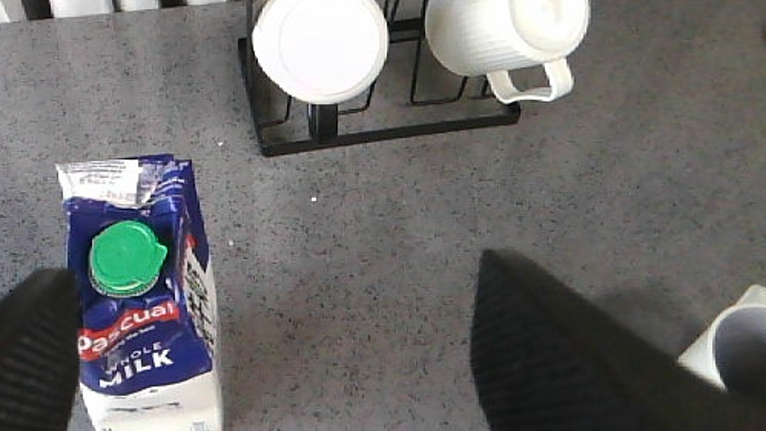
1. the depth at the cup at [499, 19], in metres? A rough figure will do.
0.53 metres
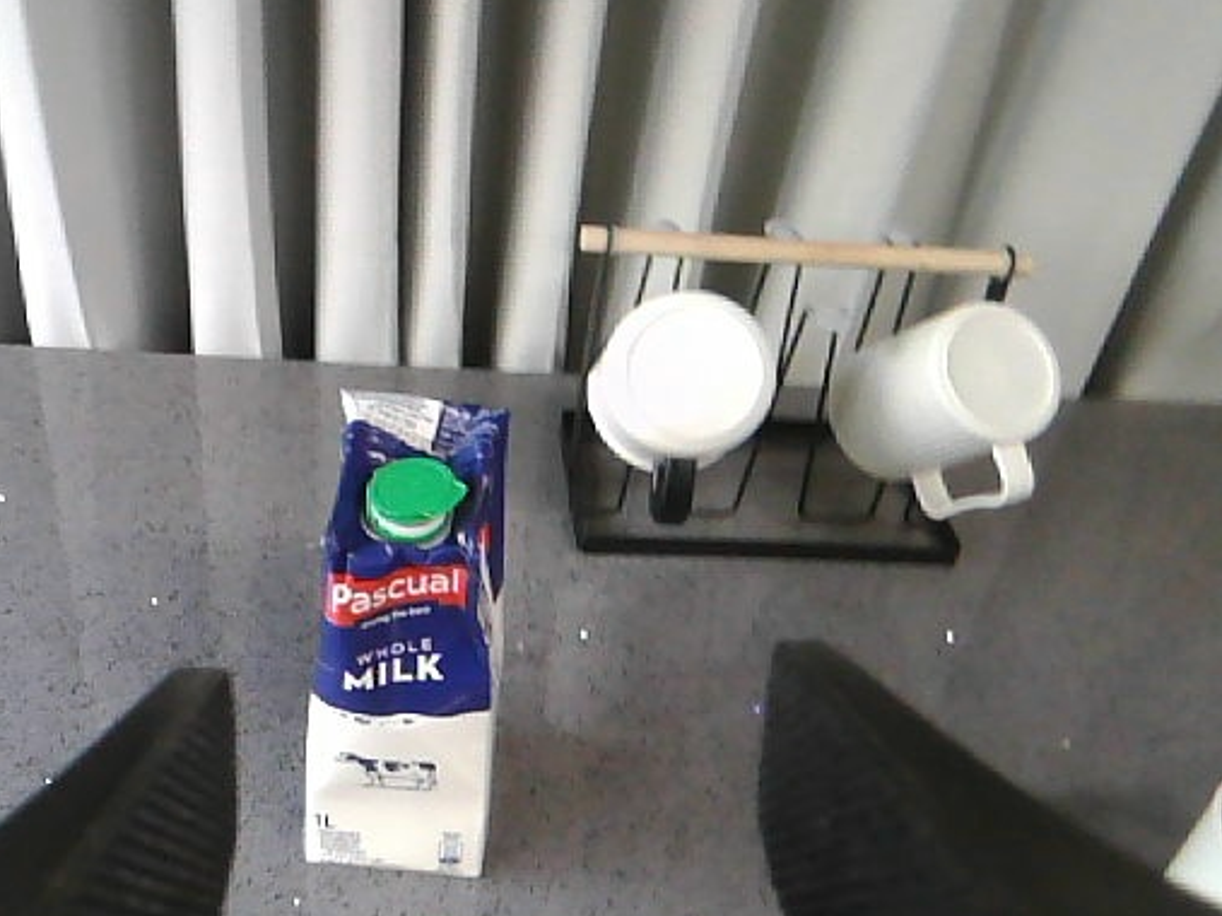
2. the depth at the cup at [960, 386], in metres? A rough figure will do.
0.60 metres
